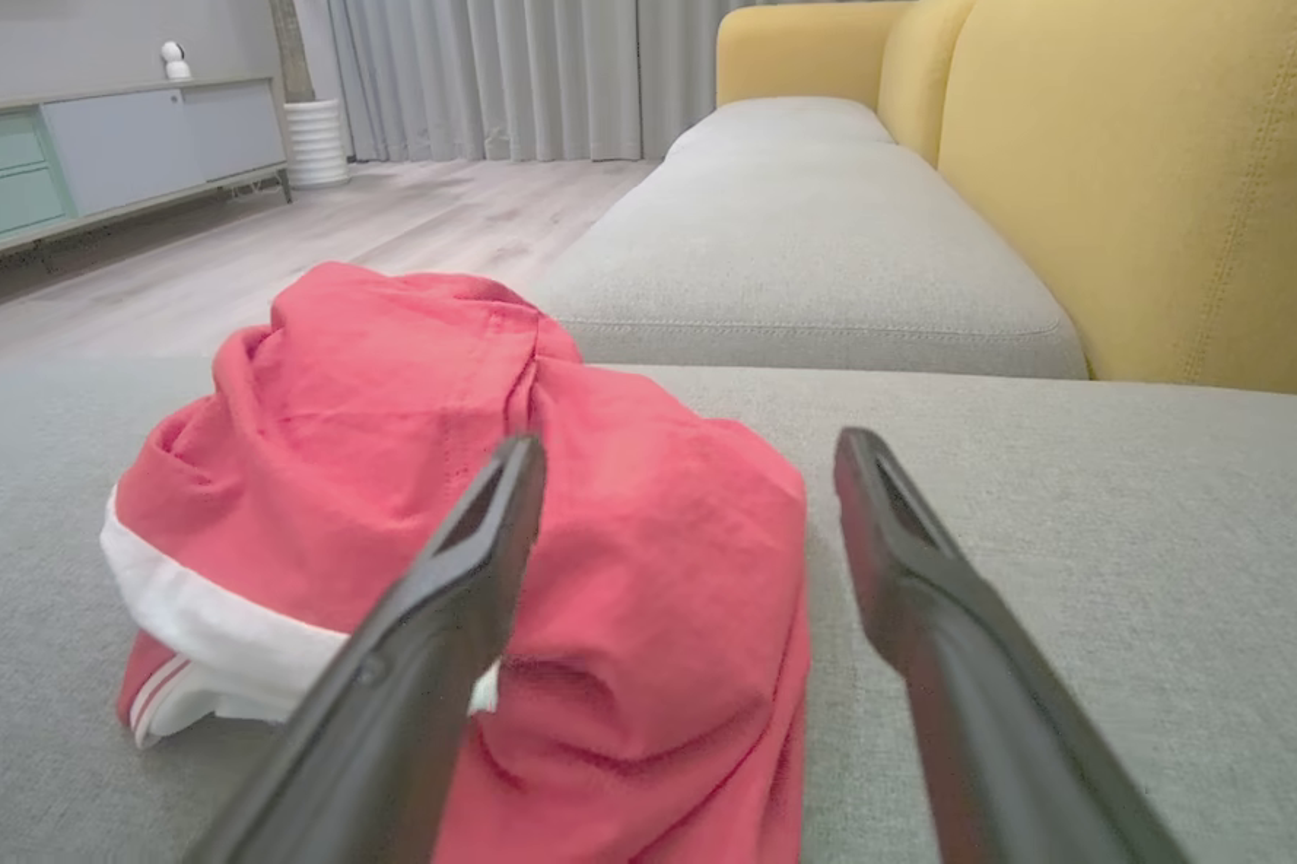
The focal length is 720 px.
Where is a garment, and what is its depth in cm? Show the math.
Position in the image: (400, 426)
Opposite edges: (103, 548), (805, 584)
Span in the image = √((805 - 103)² + (584 - 548)²) = 703 px
Actual span ≈ 20.4 cm
Depth = focal length · actual span / span in the image = 720 · 20.4 / 703 = 20.9 cm
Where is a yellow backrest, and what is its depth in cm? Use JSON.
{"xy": [1277, 105], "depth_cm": 48.0}
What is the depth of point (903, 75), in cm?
200.6
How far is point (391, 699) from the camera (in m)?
0.067
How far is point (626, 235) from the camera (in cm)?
86.2
